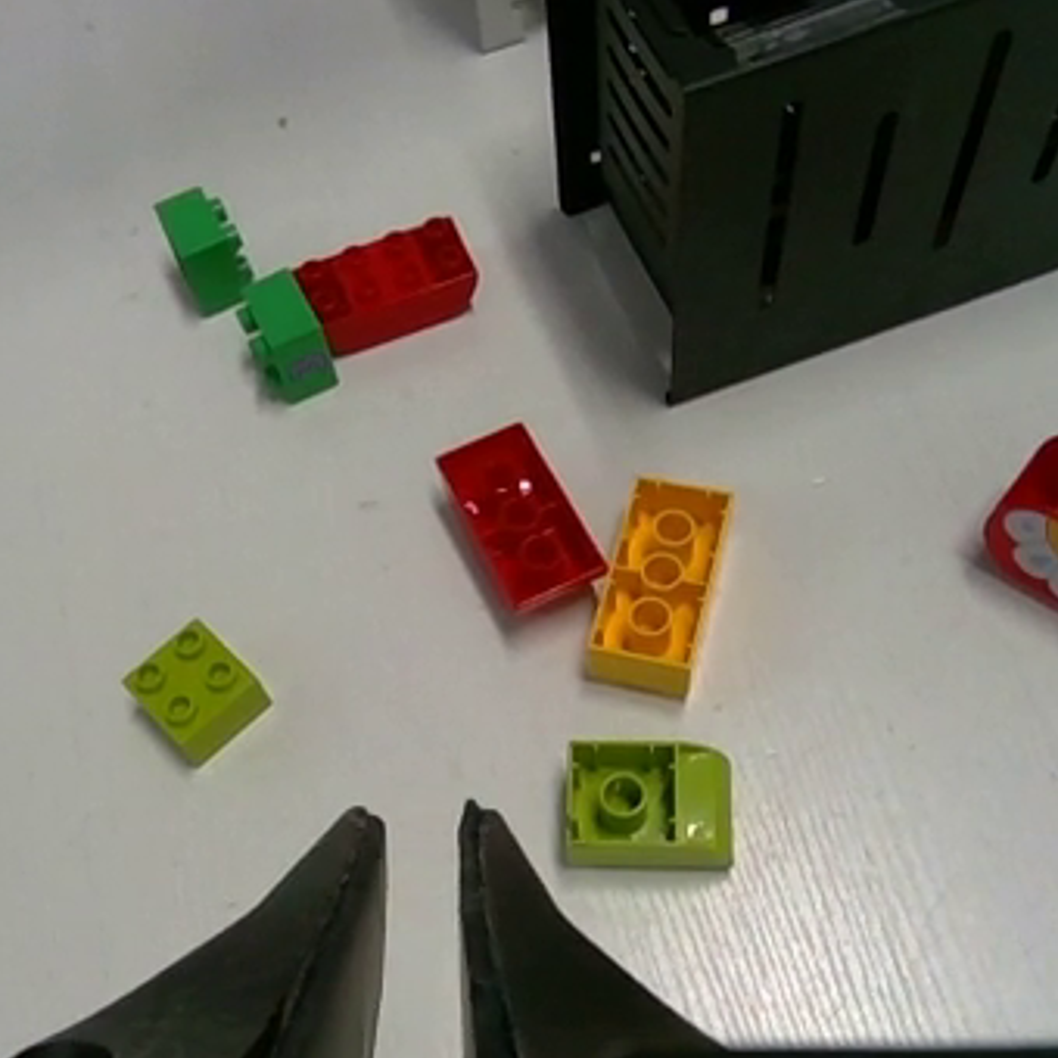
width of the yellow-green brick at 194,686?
About 0.032 m
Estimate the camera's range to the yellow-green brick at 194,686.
About 0.378 m
